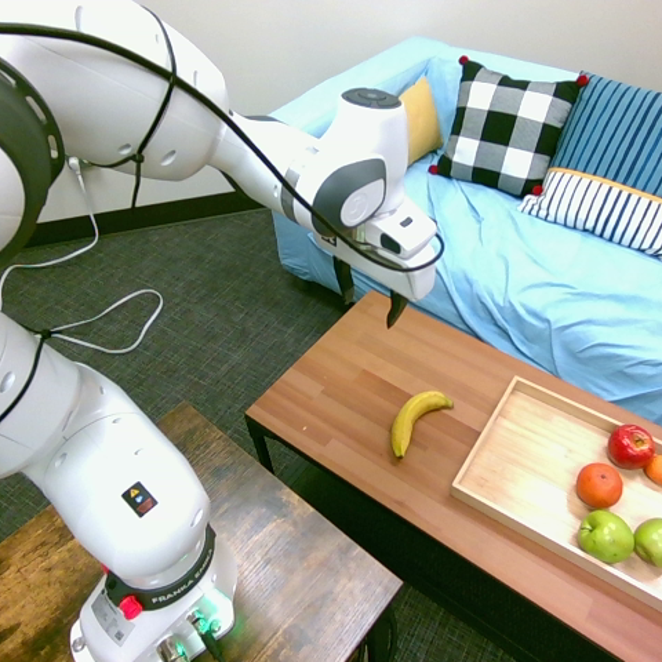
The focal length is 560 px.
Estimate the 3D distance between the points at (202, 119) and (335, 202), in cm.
22.0
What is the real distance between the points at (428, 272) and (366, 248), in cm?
9.8
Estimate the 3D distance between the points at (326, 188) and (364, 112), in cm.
10.0
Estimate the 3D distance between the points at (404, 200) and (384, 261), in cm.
9.2
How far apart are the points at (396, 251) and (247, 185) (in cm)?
20.7
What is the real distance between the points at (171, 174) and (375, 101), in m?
0.295
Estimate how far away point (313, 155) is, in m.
0.612
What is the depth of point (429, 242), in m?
0.741
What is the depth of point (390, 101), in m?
0.632
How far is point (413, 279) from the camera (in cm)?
75.2
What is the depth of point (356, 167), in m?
0.605
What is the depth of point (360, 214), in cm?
63.0
